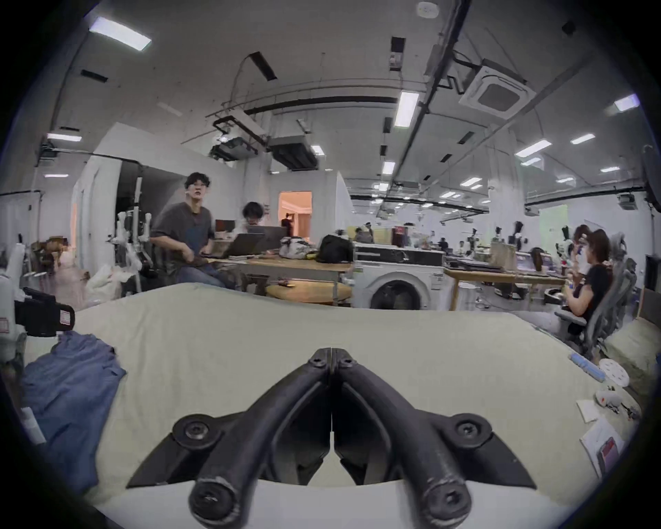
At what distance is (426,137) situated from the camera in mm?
5918

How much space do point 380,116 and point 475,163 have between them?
395.2 centimetres

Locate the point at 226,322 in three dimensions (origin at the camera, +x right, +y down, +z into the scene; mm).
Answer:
(-373, 208, 620)

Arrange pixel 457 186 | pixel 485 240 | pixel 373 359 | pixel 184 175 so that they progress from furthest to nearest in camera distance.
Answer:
pixel 457 186
pixel 485 240
pixel 184 175
pixel 373 359

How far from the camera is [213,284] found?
1.162 metres

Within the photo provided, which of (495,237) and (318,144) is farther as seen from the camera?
(318,144)

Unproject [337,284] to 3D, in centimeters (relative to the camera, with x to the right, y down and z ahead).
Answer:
(4.4, 13.1, 128.7)

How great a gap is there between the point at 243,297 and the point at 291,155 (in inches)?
200.84

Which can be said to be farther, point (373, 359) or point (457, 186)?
point (457, 186)

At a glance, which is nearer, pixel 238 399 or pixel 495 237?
pixel 238 399

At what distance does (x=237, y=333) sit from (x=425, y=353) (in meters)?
0.583

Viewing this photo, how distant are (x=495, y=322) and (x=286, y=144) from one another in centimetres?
544.0

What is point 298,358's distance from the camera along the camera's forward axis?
46.8 centimetres

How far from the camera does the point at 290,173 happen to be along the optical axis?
6.017 m

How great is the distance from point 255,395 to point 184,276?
4.068ft

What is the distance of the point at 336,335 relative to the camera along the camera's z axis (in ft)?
2.044

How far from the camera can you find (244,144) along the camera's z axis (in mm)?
4532

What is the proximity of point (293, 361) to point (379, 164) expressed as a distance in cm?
878.4

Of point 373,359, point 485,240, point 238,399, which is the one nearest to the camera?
point 238,399

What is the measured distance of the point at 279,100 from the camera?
4.178 meters

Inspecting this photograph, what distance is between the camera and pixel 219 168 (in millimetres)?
4714

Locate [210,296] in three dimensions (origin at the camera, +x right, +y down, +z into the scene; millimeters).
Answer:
(-612, 163, 875)

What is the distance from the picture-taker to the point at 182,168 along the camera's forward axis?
136.28 inches
